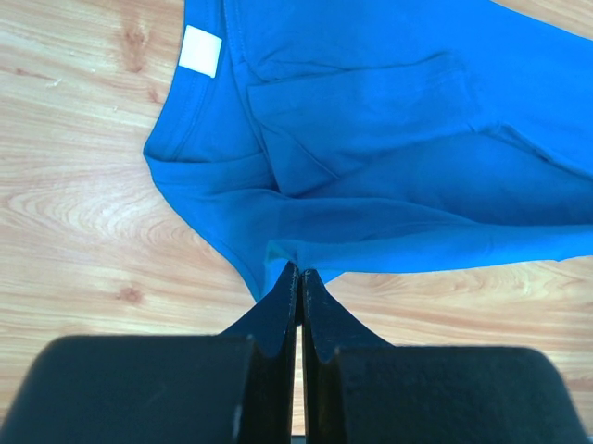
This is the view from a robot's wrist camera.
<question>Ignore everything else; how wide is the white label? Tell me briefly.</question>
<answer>It measures about 0.9 inches.</answer>
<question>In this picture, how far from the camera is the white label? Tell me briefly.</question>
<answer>9.3 inches, roughly.</answer>
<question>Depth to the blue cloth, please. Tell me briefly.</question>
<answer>10.9 inches or so.</answer>
